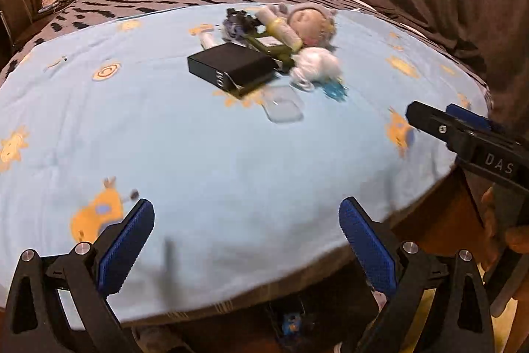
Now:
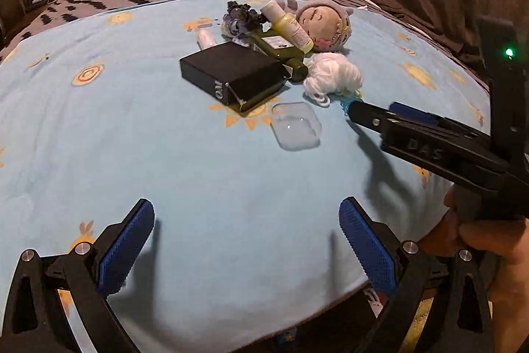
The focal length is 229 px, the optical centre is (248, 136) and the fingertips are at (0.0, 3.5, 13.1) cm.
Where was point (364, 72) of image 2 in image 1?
[347, 64]
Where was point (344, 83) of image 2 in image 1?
[326, 72]
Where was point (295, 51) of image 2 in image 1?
[285, 49]
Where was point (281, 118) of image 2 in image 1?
[271, 100]
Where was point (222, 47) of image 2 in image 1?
[222, 47]
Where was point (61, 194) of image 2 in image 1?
[86, 165]
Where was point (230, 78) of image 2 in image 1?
[229, 69]
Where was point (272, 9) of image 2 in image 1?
[265, 14]
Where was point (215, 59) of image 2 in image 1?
[217, 56]
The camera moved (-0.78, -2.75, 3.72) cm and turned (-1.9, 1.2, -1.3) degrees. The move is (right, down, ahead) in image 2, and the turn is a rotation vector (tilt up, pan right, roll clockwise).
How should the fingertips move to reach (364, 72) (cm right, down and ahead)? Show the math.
In image 1: (347, 64)
Lens distortion: too large to triangulate
Depth by eye ≈ 25.8 cm
Right of the camera ≈ 14.9 cm
Down from the camera ≈ -8.2 cm
Offset = (right, down, depth) − fingertips = (14.9, -8.2, 25.8) − (0.0, 3.5, 13.1) = (14.9, -11.7, 12.7) cm
Between the fingers? no
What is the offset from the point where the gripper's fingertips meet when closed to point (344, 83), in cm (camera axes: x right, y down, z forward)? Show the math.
In image 1: (326, 72)
Lens distortion: too large to triangulate
Depth by eye ≈ 19.9 cm
Right of the camera ≈ 9.1 cm
Down from the camera ≈ -5.0 cm
Offset = (right, down, depth) − fingertips = (9.1, -5.0, 19.9) − (0.0, 3.5, 13.1) = (9.1, -8.5, 6.8) cm
Between the fingers? no
